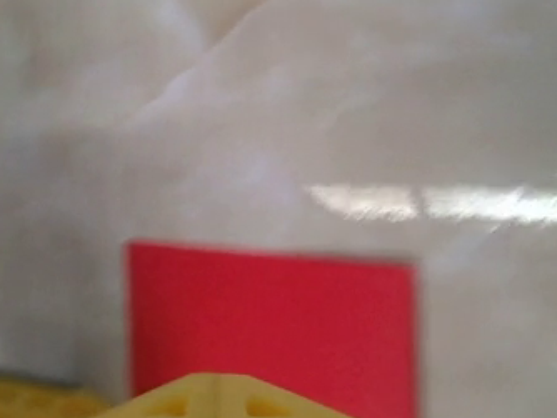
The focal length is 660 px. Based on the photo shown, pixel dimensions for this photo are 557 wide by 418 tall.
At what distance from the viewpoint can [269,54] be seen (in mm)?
162

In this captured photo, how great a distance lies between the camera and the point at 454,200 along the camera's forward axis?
14.0 centimetres

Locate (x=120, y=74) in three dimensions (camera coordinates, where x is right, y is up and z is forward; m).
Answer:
(-0.048, 0.041, 0.193)

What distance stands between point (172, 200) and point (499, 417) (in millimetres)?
98

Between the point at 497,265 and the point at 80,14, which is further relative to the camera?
the point at 80,14

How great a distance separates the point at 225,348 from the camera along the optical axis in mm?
178

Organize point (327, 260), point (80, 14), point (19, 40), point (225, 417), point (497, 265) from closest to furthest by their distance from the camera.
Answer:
point (225, 417)
point (497, 265)
point (327, 260)
point (80, 14)
point (19, 40)

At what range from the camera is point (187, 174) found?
0.18 m

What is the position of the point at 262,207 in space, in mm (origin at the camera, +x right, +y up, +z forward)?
(-4, 1, 167)

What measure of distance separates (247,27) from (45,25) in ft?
0.28

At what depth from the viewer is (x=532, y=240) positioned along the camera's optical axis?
13.2 centimetres

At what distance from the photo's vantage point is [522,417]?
0.14 m

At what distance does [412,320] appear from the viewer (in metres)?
0.15

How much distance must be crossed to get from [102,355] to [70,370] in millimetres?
19

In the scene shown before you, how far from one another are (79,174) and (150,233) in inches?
1.45

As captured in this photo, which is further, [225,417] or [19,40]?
[19,40]

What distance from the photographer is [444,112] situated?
13.9 centimetres

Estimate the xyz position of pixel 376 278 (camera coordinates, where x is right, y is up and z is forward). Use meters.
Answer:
(0.021, -0.015, 0.151)

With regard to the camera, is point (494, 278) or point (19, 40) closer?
point (494, 278)

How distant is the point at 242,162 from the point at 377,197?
0.126 feet

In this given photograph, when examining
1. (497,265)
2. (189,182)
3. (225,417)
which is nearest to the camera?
(225,417)

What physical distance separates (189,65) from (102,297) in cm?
8.0

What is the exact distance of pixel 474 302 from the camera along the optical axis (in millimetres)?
139
